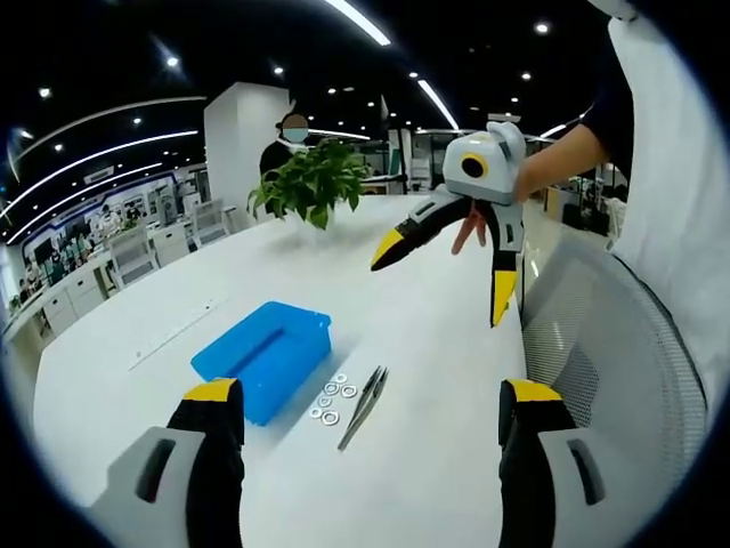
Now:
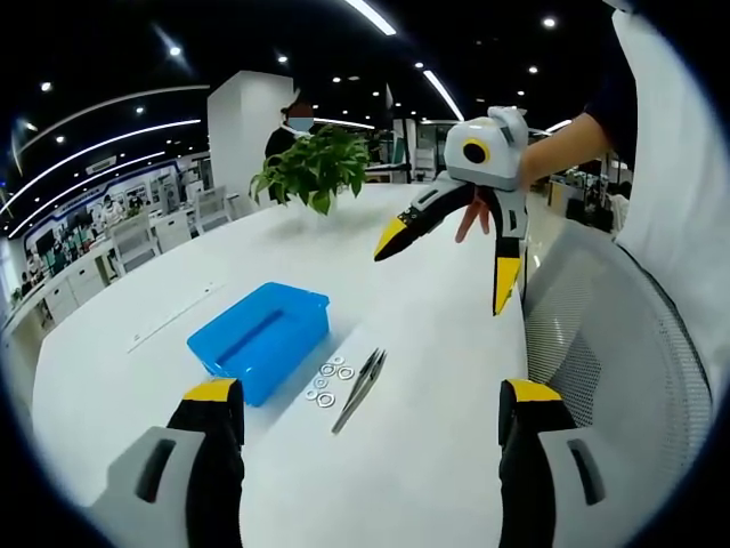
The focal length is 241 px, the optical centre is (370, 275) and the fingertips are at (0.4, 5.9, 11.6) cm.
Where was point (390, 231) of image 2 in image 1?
[387, 242]
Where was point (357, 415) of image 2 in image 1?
[361, 432]
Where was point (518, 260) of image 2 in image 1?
[515, 273]
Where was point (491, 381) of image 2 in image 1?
[489, 394]
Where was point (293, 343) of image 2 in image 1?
[297, 363]
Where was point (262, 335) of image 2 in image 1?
[265, 353]
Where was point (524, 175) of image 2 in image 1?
[521, 188]
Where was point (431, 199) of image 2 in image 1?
[428, 211]
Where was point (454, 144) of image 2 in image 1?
[453, 159]
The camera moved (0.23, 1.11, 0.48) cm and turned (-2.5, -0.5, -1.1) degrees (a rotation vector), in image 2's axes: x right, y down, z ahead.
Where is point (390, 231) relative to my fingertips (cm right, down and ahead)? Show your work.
Match in image 1: (387, 242)
Lens distortion: small
Without the rotation = (387, 242) rotated by (2.5, 0.5, 1.1) degrees = (390, 232)
Shift in y = 232 - 231 = 1 px, too small to triangulate
Depth: about 24.5 cm
Right of the camera = (x - centre x) * depth / focal length = (390 - 370) * 24.5 / 241 = 2.0 cm
Down from the camera = (y - centre y) * depth / focal length = (231 - 275) * 24.5 / 241 = -4.5 cm
Offset = (right, down, depth) - fingertips = (2.0, -4.5, 24.5) - (0.4, 5.9, 11.6) = (1.6, -10.4, 12.9) cm
Is that point where the fingertips would close? no
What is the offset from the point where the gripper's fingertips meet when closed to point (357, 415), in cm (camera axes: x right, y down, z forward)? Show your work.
Match in image 1: (361, 432)
Lens distortion: too large to triangulate
Depth: about 20.6 cm
Right of the camera: about -1.2 cm
Down from the camera: about 13.7 cm
Offset = (right, down, depth) - fingertips = (-1.2, 13.7, 20.6) - (0.4, 5.9, 11.6) = (-1.6, 7.8, 9.0) cm
Is that point where the fingertips would close? no
